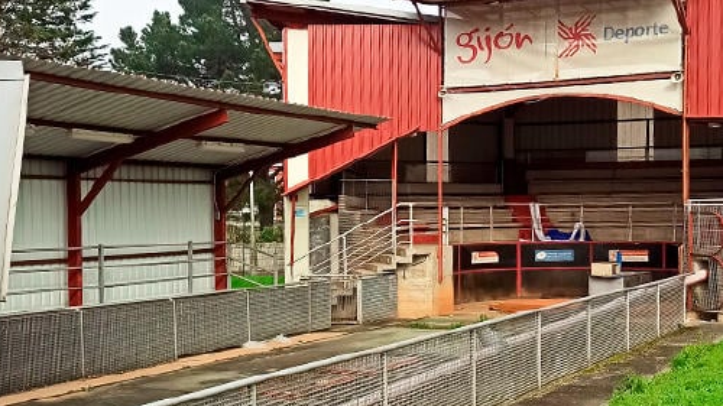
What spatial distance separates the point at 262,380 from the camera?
831 centimetres

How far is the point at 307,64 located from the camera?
28439 mm

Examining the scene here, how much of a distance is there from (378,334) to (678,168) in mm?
14666

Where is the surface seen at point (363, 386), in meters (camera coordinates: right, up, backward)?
(0.02, -1.66, -9.70)

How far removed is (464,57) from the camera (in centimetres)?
2668

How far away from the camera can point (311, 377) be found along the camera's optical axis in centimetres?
907

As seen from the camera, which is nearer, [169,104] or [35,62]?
[35,62]

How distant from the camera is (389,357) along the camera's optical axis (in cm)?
1018

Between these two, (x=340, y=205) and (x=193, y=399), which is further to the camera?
(x=340, y=205)

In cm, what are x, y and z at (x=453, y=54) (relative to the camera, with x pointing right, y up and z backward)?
(227, 369, -2682)

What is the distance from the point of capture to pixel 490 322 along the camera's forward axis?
1208cm

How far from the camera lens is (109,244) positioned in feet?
64.6

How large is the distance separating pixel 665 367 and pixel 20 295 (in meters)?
10.4

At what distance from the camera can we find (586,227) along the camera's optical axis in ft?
99.7

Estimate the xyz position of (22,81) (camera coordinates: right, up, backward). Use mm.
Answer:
(-3083, 1104, -9761)

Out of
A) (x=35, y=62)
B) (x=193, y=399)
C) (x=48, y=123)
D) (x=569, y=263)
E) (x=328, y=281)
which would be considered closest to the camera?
(x=193, y=399)

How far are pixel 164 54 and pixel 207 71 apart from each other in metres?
3.23

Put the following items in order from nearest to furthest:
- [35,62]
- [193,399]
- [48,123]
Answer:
[193,399], [35,62], [48,123]

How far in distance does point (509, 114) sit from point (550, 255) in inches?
301

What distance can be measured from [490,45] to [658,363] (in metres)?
12.1

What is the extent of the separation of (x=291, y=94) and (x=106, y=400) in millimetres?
15585

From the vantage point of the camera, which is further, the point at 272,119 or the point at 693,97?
the point at 693,97

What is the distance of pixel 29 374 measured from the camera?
48.8 feet
